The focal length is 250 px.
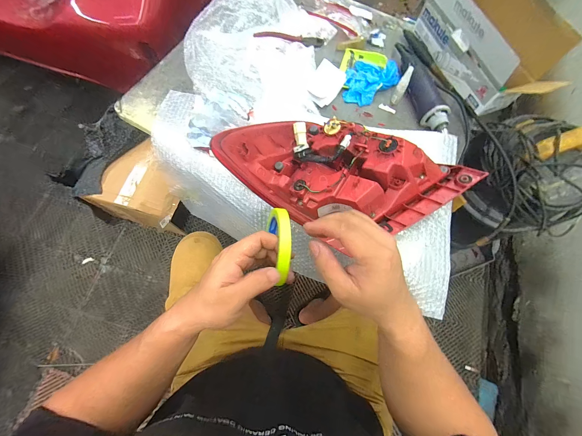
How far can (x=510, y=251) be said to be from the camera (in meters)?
1.233

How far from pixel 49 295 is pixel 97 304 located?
0.186 meters

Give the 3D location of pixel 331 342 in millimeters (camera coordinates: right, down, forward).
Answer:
(85, 259, 519)

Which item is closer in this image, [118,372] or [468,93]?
[118,372]

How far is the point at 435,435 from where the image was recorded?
0.307 meters

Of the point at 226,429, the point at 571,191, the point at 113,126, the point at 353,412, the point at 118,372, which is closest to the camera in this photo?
the point at 226,429

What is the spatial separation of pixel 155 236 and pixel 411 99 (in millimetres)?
1102

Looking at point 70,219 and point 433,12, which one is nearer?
point 433,12

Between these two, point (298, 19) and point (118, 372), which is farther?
point (298, 19)

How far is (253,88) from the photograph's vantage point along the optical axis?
62.3cm

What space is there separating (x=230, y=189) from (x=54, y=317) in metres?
1.054

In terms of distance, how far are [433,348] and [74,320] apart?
131.1cm

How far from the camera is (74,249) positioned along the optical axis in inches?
43.52

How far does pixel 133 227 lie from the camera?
44.61 inches

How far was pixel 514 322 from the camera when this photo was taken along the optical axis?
114.1 cm

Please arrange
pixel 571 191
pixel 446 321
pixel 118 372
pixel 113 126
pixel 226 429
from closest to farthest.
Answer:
pixel 226 429 → pixel 118 372 → pixel 571 191 → pixel 113 126 → pixel 446 321

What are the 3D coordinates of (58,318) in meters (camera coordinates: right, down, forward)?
(-0.945, 0.408, 1.020)

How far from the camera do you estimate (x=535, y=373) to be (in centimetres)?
101.0

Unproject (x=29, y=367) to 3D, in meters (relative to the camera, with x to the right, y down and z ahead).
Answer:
(-0.988, 0.565, 0.949)

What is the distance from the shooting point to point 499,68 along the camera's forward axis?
0.527 metres

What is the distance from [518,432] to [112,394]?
5.099 ft

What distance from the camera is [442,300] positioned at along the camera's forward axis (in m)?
0.490

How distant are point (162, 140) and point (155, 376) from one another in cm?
47.9
